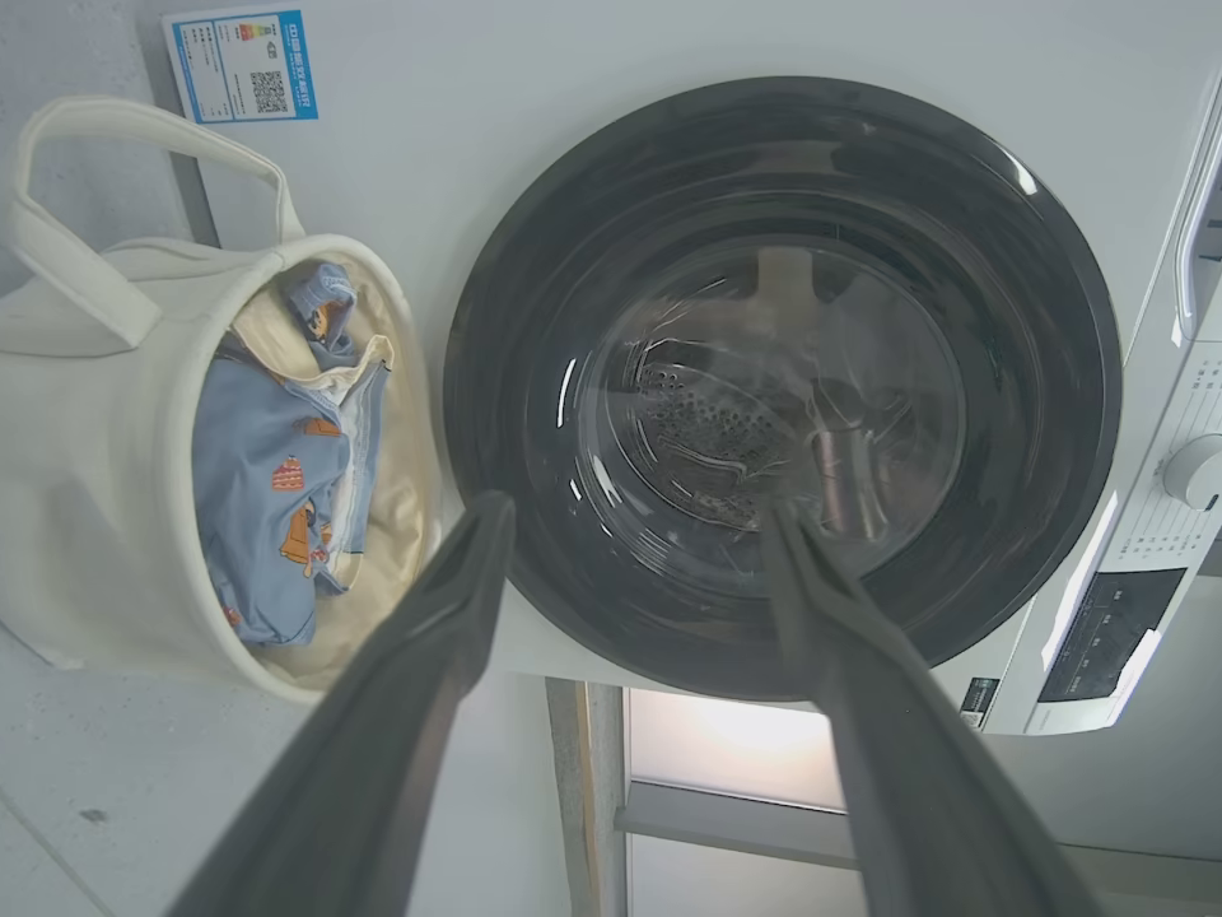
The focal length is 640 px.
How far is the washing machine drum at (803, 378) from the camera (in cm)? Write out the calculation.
True size ≈ 47.2 cm
Opposite edges: (452, 460), (1110, 308)
Size in pixels = √((1110 - 452)² + (460 - 308)²) = 675 px
Distance from the camera = focal length × true size / size in pixels = 640 × 47.2 / 675 = 44.8 cm
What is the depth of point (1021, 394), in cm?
43.4
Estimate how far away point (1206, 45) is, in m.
0.35
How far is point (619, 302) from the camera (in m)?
0.48
